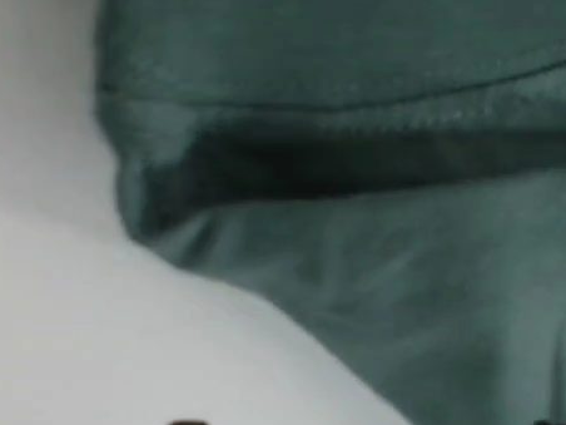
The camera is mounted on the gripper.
Is the surface at [455, 188] more than 10 cm from where the picture was taken? Return a boolean.
Answer: true
Where along the depth axis is the surface at [435, 250], counting from the camera? [centimetres] Roughly is fine.
Answer: approximately 16 cm
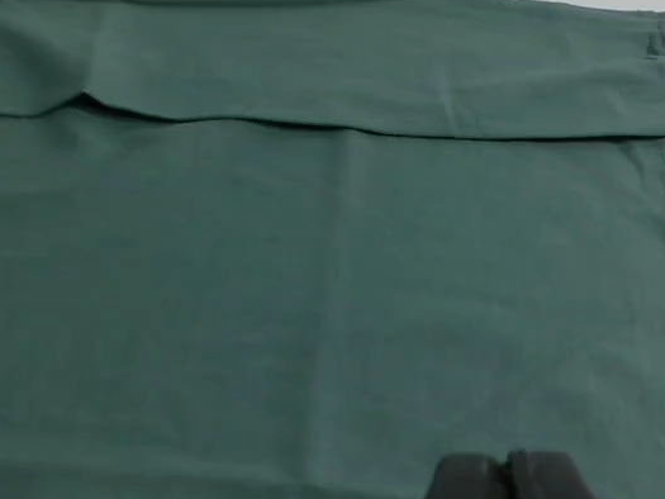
Is the surface at [350, 467] more than 16 cm from where the picture was taken? Return a boolean.
Answer: true
Where along the depth axis is the surface at [82, 421], counting from the camera? [centimetres] Roughly is fine.
Answer: approximately 33 cm
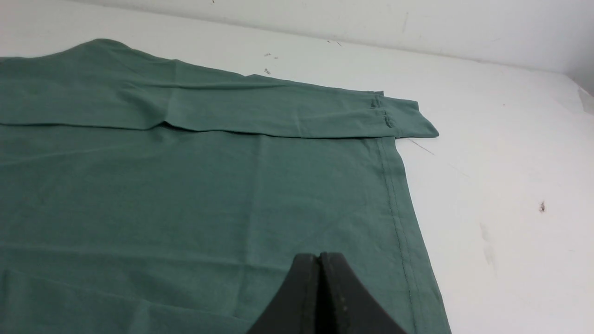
Is the surface at [564, 165] more than 28 cm from where the picture was taken? Return a boolean.
Answer: true
Where along the depth axis is the surface at [232, 150], counting from the camera? [centimetres] Roughly is fine.
Answer: approximately 43 cm
